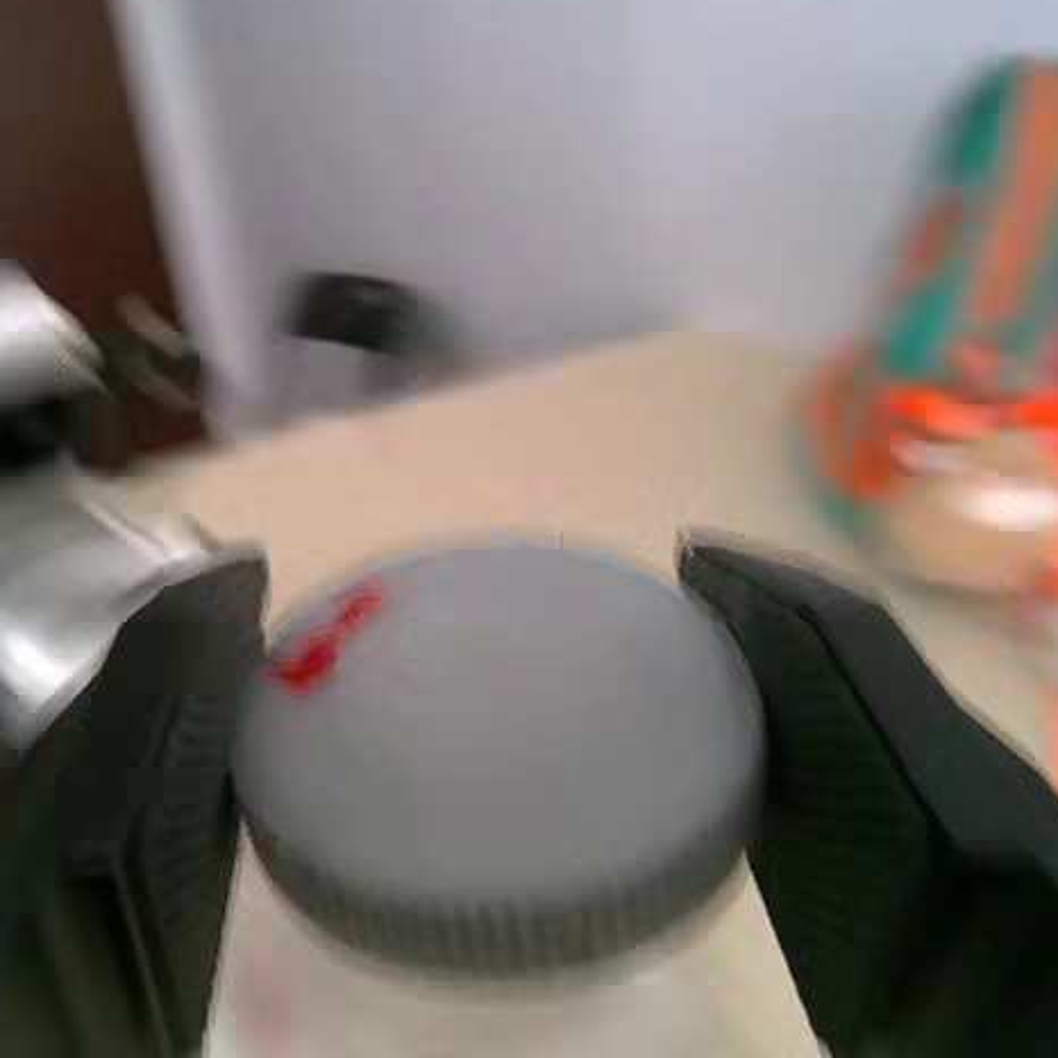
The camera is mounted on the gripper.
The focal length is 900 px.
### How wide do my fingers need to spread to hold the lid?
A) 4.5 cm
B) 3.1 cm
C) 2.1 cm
A

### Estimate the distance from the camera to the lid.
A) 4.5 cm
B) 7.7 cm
B

